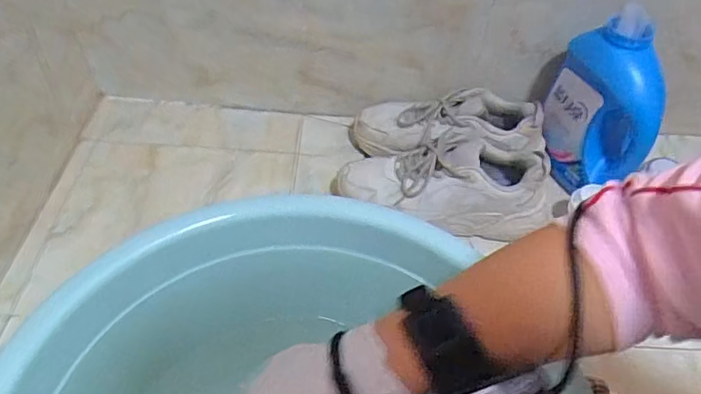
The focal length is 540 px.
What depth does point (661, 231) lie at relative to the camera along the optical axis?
0.287 metres

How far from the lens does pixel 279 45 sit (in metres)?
0.781

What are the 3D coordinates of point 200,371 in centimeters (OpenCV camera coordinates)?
(-15.1, 17.6, 54.5)

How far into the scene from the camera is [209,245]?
0.504 metres

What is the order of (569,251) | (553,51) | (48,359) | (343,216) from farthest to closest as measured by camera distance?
(553,51) > (343,216) > (48,359) > (569,251)

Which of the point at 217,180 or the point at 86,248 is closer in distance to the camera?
the point at 86,248

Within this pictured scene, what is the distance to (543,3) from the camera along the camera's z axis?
2.393 feet

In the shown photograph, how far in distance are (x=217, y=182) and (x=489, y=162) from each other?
380 mm

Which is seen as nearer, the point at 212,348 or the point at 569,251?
the point at 569,251

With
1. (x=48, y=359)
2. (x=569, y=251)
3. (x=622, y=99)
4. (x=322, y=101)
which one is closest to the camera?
(x=569, y=251)

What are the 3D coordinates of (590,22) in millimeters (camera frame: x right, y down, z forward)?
(328, -239, 742)

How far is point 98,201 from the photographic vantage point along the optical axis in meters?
0.728

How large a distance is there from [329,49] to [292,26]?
6.4 cm

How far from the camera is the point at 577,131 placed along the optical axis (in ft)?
2.455

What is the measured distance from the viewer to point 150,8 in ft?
2.453

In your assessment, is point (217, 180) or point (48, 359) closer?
point (48, 359)

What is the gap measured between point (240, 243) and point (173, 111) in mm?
423

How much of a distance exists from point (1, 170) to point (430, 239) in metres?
0.501

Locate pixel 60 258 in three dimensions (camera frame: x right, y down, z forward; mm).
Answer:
(-353, 75, 659)

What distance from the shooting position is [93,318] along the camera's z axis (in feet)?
1.495

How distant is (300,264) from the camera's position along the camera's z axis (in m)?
0.552

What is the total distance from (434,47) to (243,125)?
1.025ft

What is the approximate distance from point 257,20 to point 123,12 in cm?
18.7
